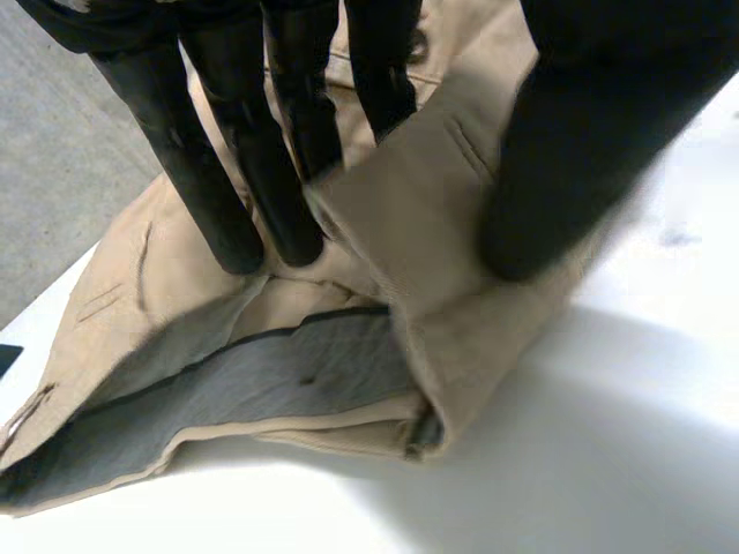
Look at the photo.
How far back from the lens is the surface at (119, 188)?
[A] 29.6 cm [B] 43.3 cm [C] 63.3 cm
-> [C] 63.3 cm
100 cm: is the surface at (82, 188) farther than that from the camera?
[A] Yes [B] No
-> [B] No
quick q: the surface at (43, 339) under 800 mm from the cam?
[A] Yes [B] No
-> [A] Yes
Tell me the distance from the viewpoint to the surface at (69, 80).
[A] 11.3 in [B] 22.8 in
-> [B] 22.8 in
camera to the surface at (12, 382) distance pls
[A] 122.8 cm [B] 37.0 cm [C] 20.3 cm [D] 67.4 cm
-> [B] 37.0 cm
